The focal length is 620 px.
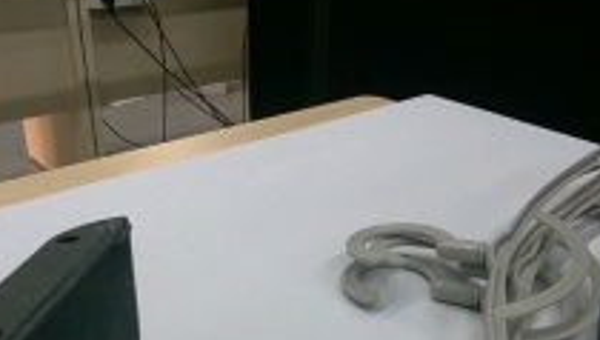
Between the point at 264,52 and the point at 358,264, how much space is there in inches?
52.22

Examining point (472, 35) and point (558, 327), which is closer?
point (558, 327)

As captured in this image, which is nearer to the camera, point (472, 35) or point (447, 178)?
point (447, 178)

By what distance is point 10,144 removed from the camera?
2468 mm

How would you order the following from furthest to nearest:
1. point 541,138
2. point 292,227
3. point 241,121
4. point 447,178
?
point 241,121, point 541,138, point 447,178, point 292,227

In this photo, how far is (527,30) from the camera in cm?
114.2

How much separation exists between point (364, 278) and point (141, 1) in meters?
1.608

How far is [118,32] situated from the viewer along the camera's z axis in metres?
1.824

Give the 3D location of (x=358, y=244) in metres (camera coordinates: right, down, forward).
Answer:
(0.037, 0.046, 0.382)

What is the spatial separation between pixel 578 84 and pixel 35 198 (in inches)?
36.52

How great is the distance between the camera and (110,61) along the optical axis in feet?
6.059

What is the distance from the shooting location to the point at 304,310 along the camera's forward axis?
1.148 ft

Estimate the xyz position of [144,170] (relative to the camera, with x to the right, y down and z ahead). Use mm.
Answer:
(-133, 0, 537)

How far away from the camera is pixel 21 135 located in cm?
254.9

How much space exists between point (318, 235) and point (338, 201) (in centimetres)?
5.9

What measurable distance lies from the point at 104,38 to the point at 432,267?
163.2 cm

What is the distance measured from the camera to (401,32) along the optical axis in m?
1.407

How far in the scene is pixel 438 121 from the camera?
0.667 m

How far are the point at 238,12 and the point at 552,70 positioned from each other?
45.75 inches

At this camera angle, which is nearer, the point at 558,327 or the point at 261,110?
the point at 558,327

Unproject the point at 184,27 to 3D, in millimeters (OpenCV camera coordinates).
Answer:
(-351, -434, 1932)

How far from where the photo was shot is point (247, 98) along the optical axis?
1714 millimetres

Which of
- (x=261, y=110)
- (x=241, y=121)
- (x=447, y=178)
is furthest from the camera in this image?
(x=241, y=121)
